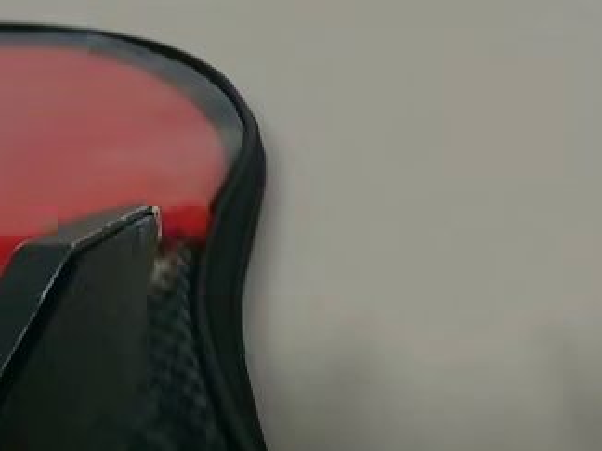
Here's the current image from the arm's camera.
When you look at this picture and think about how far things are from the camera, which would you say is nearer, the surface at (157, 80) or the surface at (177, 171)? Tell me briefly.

The surface at (177, 171), by the look of it.

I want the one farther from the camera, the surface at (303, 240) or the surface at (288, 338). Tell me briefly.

the surface at (303, 240)

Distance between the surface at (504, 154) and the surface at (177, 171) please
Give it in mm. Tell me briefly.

Somewhere around 107 mm.

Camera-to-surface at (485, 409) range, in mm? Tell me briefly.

Looks like 161 mm.

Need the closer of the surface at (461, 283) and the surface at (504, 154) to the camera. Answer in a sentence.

The surface at (461, 283) is closest.

